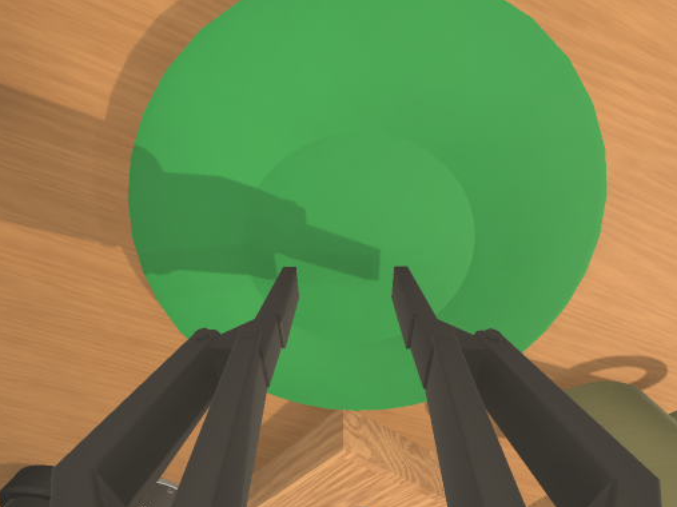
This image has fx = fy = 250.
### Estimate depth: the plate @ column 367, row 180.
11.8 centimeters

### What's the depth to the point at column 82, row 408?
21.0 centimeters

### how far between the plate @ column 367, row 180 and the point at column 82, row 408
29.4 centimeters

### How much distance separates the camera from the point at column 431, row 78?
9.4 centimeters

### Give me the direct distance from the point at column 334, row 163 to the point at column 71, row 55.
11.6 centimeters

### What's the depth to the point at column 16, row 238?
14.2 centimeters

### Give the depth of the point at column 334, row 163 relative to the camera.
11.5 centimeters

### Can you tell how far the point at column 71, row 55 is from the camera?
10.4 centimeters

